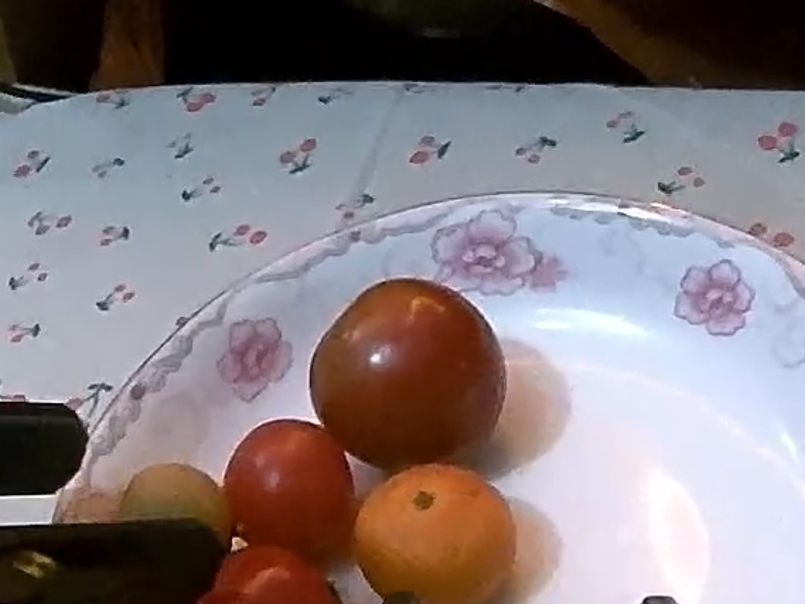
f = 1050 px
I want to know how far the white floral plate is from the camera. Tell me briefly.
It's 0.230 m away.
How wide is the large dark red tomato at x=405, y=374, so I know how far to open the claw? Tell me briefly.
Best guess: 0.040 m.
Work out how far the large dark red tomato at x=405, y=374 is from the camera's viewpoint. Tell me briefly.
It's 0.213 m away.
So how far is the white floral plate at x=712, y=432 from the large dark red tomato at x=405, y=374? Tell me briefly.
Around 0.069 m, point to point.
